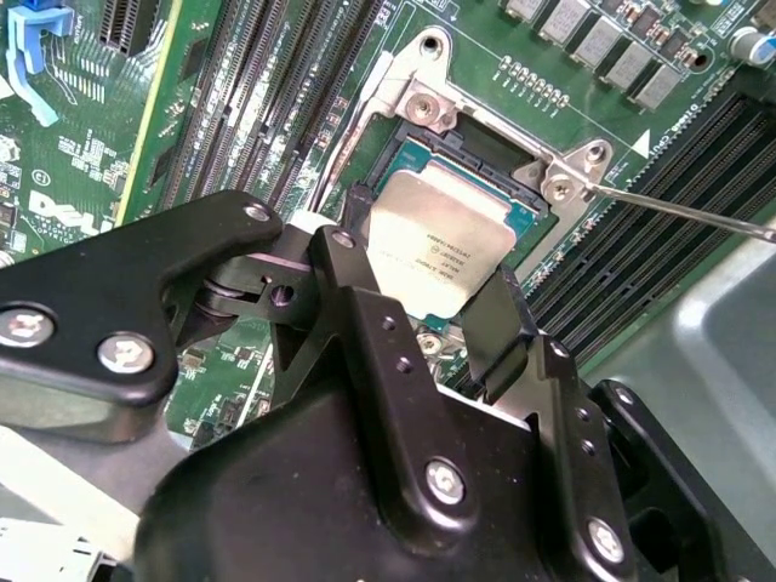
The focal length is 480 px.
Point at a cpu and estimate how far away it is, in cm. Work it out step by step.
Location: (438, 239)
Opposite edges: (375, 201), (491, 272)
Apparent size = √((491 - 375)² + (272 - 201)²) = 136 px
True size ≈ 4.3 cm
Depth = focal length · true size / apparent size = 480 · 4.3 / 136 = 15.2 cm
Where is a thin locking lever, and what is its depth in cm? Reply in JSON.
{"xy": [685, 214], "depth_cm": 11.0}
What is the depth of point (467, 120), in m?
0.130
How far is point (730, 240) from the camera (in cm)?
15.2
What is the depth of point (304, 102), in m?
0.127
